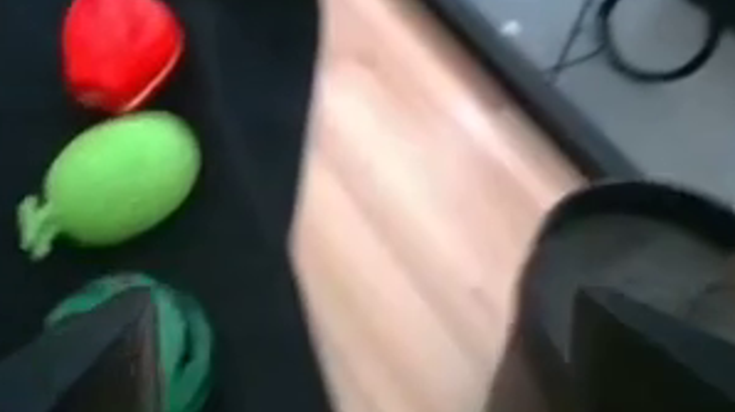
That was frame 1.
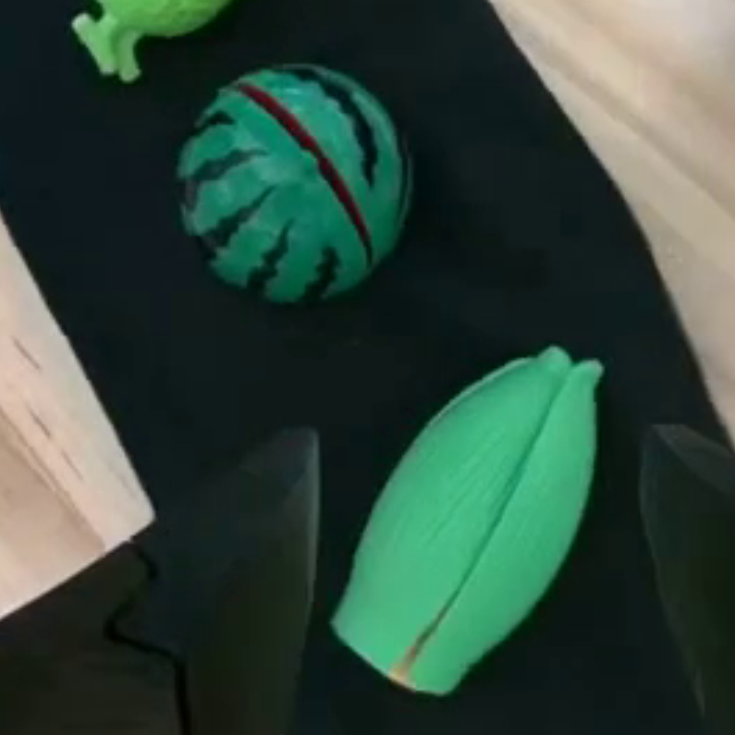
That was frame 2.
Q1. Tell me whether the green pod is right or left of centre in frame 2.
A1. Right

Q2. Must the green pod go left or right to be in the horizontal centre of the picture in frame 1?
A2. Right

